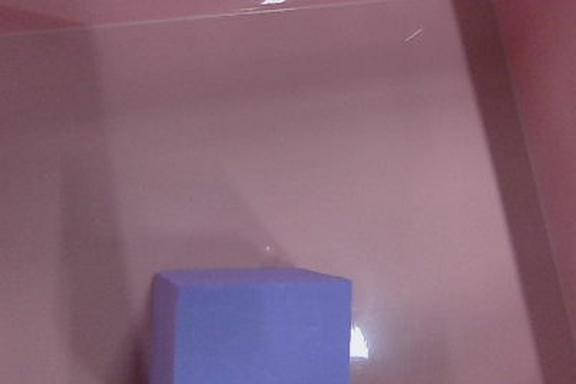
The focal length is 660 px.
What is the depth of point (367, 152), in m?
0.318
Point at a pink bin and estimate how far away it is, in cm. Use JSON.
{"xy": [420, 93], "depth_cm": 33.5}
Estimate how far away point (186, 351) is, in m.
0.209
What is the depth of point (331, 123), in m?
0.313
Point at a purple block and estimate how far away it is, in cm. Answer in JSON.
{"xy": [248, 341], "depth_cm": 21.6}
